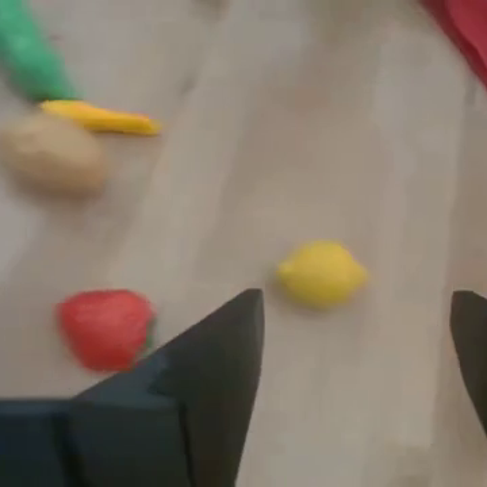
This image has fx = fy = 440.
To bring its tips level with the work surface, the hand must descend 7.0 in.
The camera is 10.8 in above the work surface.
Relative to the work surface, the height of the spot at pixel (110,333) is 1.6 in.
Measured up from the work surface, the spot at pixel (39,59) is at 1.0 in.
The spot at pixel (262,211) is 0.0 in above the work surface.
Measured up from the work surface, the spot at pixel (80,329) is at 1.4 in.
